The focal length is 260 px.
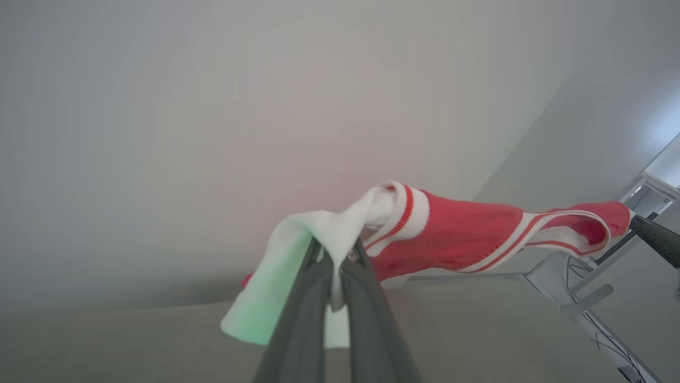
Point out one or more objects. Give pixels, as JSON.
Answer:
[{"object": "garment", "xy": [457, 240]}]

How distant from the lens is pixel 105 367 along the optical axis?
21.8 centimetres

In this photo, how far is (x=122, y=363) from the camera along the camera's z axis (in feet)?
0.742
